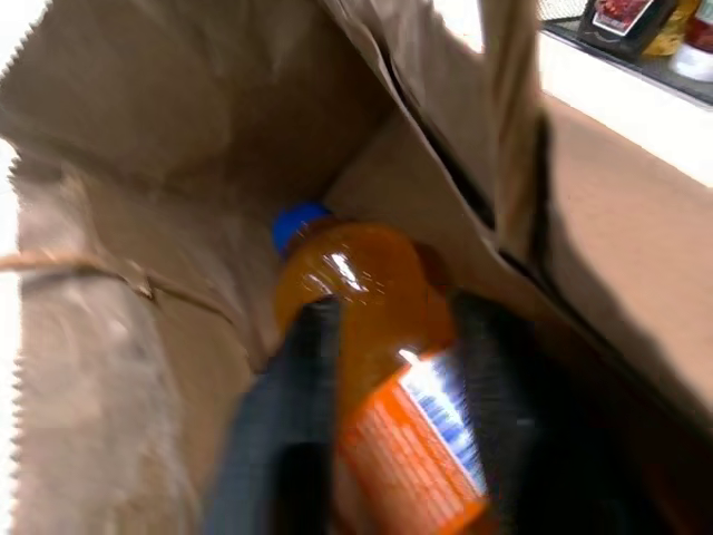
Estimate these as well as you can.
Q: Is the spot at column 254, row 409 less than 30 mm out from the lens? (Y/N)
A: N
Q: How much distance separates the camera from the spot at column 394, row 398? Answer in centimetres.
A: 9.5 cm
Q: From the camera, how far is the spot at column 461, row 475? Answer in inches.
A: 3.5 in
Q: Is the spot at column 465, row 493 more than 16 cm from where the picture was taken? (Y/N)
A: N
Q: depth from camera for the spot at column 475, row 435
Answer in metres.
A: 0.077 m
